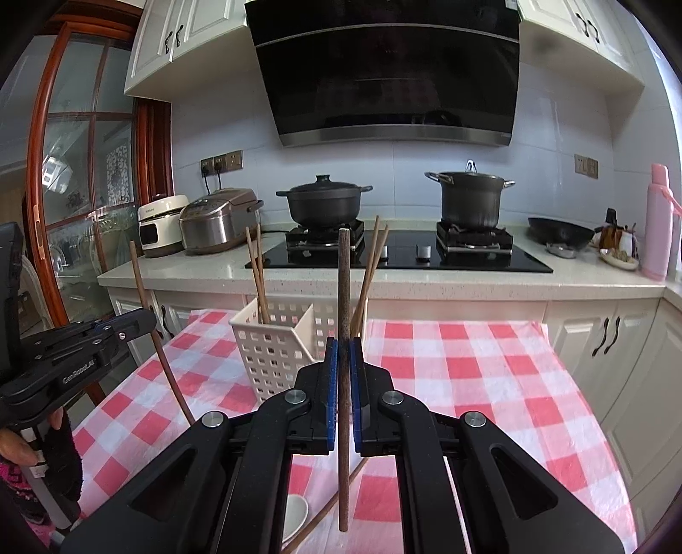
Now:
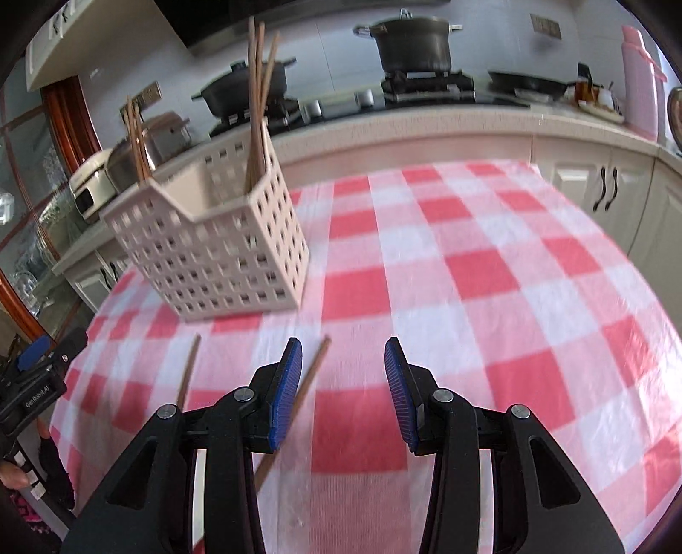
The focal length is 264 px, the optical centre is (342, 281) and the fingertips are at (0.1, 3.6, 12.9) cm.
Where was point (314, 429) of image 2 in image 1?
[359, 495]
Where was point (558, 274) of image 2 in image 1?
[528, 425]
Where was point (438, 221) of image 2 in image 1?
[457, 377]
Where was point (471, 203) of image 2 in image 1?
[483, 364]
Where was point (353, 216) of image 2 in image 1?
[398, 359]
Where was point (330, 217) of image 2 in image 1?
[381, 357]
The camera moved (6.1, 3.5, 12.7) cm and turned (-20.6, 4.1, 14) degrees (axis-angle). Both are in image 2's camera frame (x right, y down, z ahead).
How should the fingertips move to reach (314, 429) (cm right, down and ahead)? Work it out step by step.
Match in image 1: (359, 495)
Lens distortion: too large to triangulate
Depth ≈ 14.6 cm
Right of the camera ≈ -1.8 cm
Down from the camera ≈ 9.3 cm
From the fingertips = (right, down, depth) − fingertips = (-1.8, 9.3, 14.6) − (0.1, 3.6, 12.9) = (-1.9, 5.7, 1.7) cm
If I closed now, would that point be between the fingertips? no
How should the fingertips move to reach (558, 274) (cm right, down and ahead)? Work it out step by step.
Match in image 1: (528, 425)
Lens distortion: too large to triangulate
Depth ≈ 18.0 cm
Right of the camera ≈ 19.6 cm
Down from the camera ≈ -0.7 cm
From the fingertips = (right, down, depth) − fingertips = (19.6, -0.7, 18.0) − (0.1, 3.6, 12.9) = (19.5, -4.3, 5.1) cm
If I closed now, would that point be between the fingertips? no
